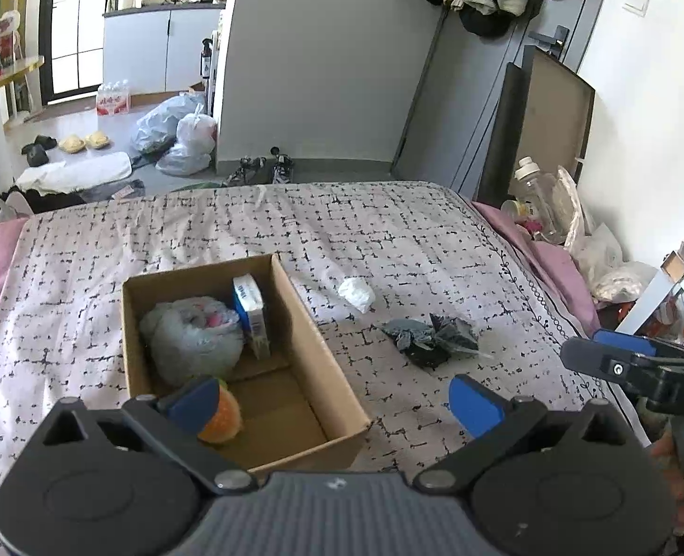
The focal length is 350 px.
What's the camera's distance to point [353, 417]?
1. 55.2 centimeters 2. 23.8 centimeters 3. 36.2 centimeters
2
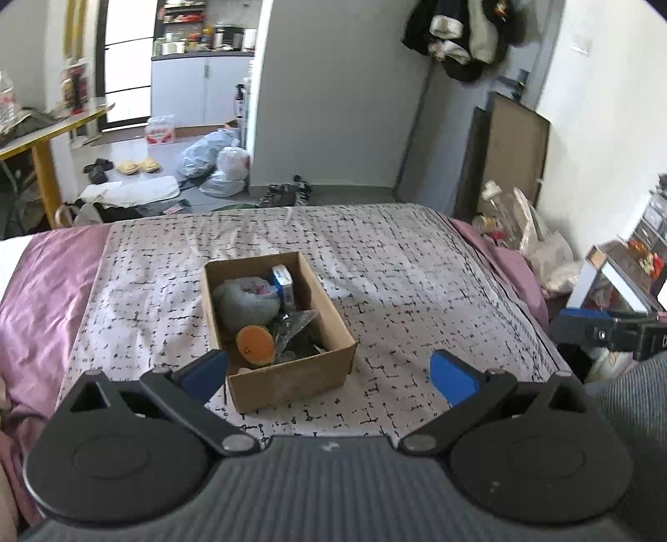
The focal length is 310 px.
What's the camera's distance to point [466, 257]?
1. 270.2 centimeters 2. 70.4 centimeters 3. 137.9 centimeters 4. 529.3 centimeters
2
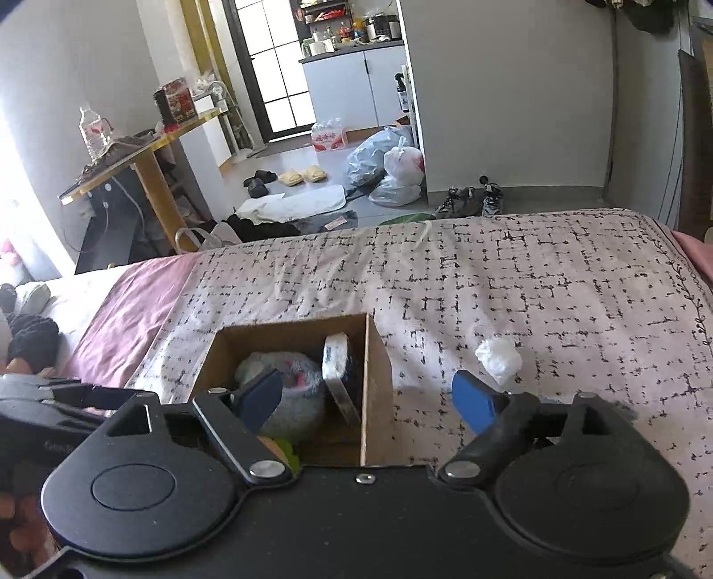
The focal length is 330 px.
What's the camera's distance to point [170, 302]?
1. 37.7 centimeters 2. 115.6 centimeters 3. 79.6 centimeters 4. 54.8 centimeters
4
